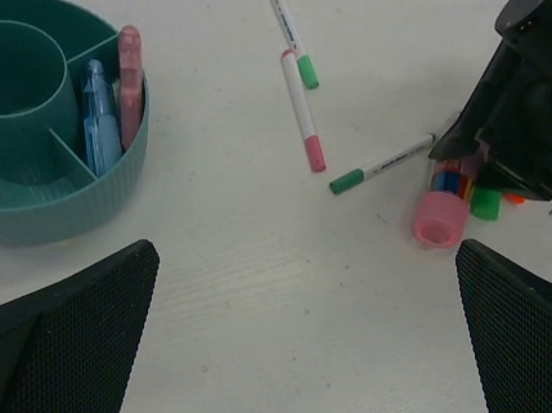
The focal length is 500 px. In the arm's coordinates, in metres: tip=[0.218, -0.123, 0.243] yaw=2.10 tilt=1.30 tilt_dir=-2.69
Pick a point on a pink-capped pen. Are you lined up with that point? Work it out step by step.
Pink-capped pen: pixel (130, 55)
Where the gripper would land if lowered vertically: (216, 362)
Gap right in the picture ≈ -0.077 m
Gap up in the picture ≈ 0.154 m
Picture right, in the arm's axes = (cos(yaw), sin(yaw)) = (cos(2.10), sin(2.10)) = (-0.505, 0.863)
Picture up, in the arm's axes = (-sin(yaw), cos(yaw)) = (-0.863, -0.505)
Move = gap right × picture right + gap up × picture up = -0.077 × (-0.505, 0.863) + 0.154 × (-0.863, -0.505) = (-0.094, -0.144) m
Goal = tip + move = (0.218, -0.123) + (-0.094, -0.144) = (0.124, -0.267) m
Length of the move = √((-0.094)² + (-0.144)²) = 0.172 m
Lined up (within 0.02 m)? 0.172 ≥ 0.02, so no
